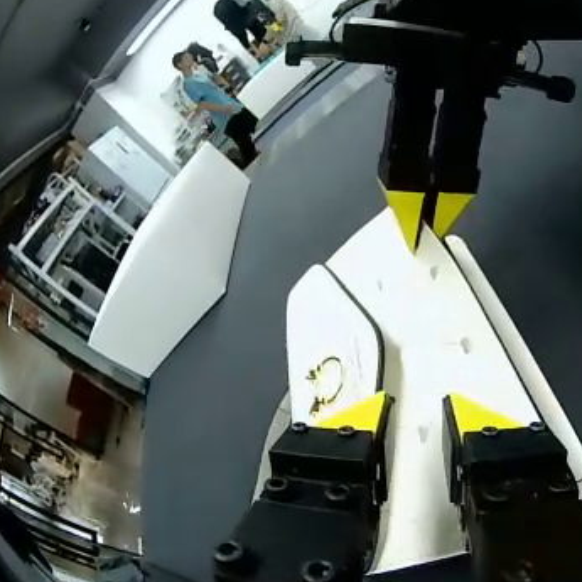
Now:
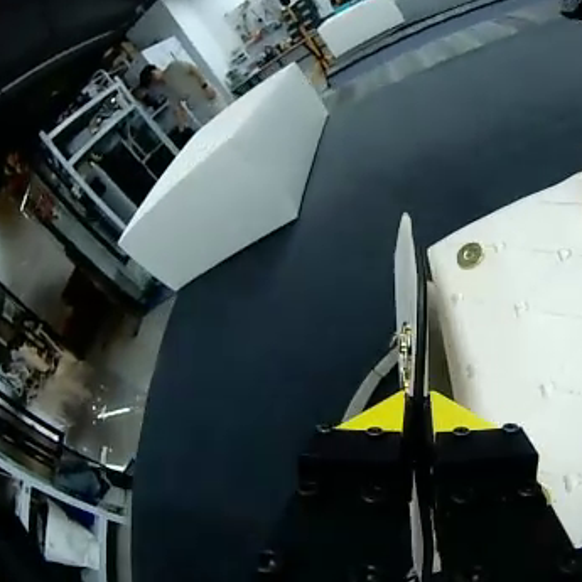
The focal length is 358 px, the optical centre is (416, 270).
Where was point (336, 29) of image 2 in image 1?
[255, 91]
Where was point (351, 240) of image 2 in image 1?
[264, 303]
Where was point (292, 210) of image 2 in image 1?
[220, 286]
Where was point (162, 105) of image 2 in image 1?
[119, 196]
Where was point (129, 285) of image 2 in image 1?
[126, 379]
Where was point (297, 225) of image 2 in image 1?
[226, 298]
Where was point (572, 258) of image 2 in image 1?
[390, 286]
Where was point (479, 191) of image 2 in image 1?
hidden
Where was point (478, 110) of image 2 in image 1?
[362, 147]
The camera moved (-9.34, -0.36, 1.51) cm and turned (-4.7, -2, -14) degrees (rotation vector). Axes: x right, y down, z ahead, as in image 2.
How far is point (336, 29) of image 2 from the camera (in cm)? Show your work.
Same point in image 1: (255, 91)
Lens distortion: too large to triangulate
Depth ≈ 118.4 cm
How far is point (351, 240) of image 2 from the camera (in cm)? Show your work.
Same point in image 1: (264, 303)
Lens distortion: too large to triangulate
Depth ≈ 38.0 cm
